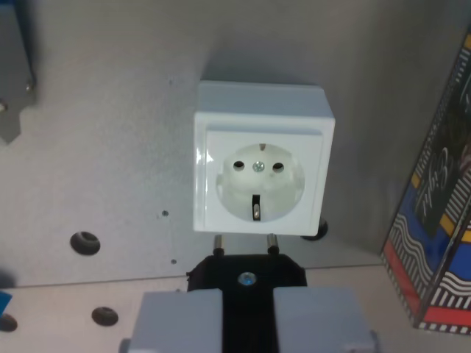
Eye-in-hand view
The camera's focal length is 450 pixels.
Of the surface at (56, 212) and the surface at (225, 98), the surface at (56, 212) is lower.
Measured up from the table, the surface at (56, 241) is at 0mm.
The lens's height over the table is 226mm.
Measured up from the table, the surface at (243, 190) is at 34mm.
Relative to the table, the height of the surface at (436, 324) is 61mm.
